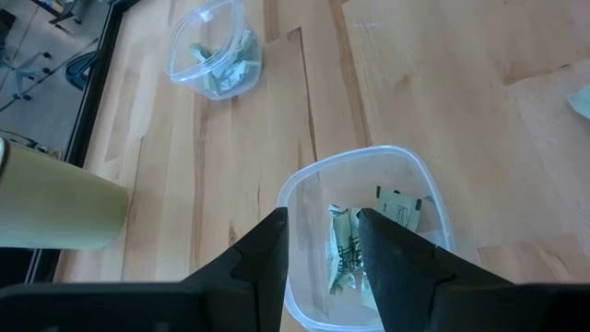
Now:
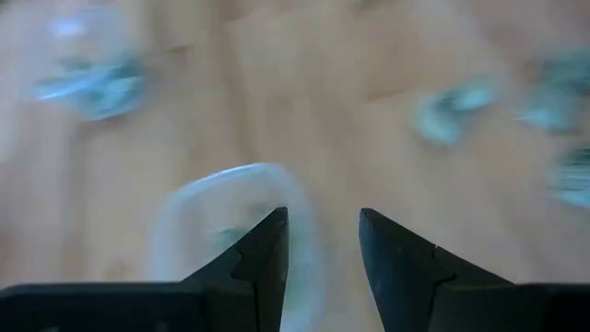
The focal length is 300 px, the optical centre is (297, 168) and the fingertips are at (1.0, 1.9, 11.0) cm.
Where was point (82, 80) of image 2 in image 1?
[208, 64]
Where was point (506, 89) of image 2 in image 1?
out of view
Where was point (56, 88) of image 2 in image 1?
[186, 72]
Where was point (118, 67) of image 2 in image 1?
[237, 51]
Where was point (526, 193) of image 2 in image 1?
out of view
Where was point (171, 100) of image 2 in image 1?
[285, 81]
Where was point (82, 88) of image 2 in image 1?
[207, 71]
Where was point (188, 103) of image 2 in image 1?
[302, 85]
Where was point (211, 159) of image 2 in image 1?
[328, 138]
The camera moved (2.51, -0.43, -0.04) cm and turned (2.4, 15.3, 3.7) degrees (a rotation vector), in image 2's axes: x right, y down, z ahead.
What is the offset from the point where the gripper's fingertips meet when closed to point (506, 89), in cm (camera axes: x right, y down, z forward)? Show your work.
Match in image 1: out of view, so can't triangulate
Depth: about 18.8 cm
Right of the camera: about 13.3 cm
Down from the camera: about -5.0 cm
From the fingertips = (right, down, depth) - fingertips = (13.3, -5.0, 18.8) - (1.0, 1.9, 11.0) = (12.3, -6.9, 7.8) cm
Between the fingers? no
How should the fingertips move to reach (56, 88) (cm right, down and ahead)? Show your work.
Match in image 1: (186, 72)
Lens distortion: small, but the shift is too small to rely on once the turn is undone
Depth: about 23.2 cm
Right of the camera: about -18.9 cm
Down from the camera: about -6.3 cm
From the fingertips = (right, down, depth) - fingertips = (-18.9, -6.3, 23.2) - (1.0, 1.9, 11.0) = (-19.9, -8.2, 12.2) cm
Between the fingers? no
